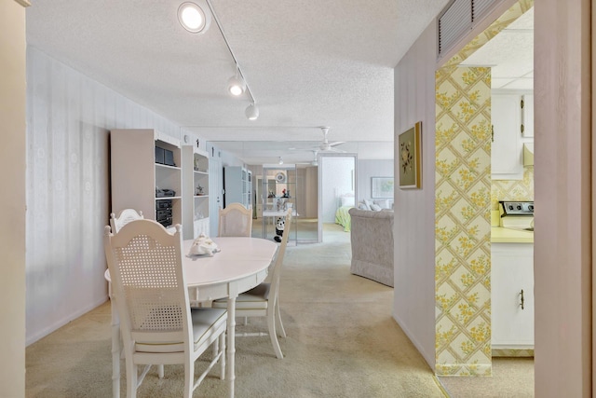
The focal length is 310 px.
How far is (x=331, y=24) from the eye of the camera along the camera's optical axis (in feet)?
7.08

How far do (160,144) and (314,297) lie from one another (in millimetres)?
2895

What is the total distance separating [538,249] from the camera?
114 centimetres

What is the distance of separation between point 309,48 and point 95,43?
1.69m

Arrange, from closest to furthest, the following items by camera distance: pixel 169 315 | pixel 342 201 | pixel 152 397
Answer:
1. pixel 169 315
2. pixel 152 397
3. pixel 342 201

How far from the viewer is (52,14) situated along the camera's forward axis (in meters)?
2.02

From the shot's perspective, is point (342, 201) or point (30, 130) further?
point (342, 201)

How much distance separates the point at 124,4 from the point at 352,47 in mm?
1628

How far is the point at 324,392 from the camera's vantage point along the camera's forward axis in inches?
72.4

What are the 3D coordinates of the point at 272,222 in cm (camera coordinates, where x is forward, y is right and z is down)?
(807, -67, 61)

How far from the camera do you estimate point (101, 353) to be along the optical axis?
2.26 meters

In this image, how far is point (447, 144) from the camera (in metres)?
2.03

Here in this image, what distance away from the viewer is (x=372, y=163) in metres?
10.2

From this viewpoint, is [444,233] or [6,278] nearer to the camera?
[6,278]

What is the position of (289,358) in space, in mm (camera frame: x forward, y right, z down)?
(2201, -63, 1137)

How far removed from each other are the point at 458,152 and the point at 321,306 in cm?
201

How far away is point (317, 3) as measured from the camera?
1.90 metres

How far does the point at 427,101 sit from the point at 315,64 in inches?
46.3

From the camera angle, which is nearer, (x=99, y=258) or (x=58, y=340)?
(x=58, y=340)

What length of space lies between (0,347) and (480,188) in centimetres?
242

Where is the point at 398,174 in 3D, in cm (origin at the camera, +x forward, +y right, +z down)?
(278, 90, -22)

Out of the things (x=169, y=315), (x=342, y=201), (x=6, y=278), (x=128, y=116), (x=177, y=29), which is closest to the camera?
(x=6, y=278)

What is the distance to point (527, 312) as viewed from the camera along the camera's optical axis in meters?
2.17
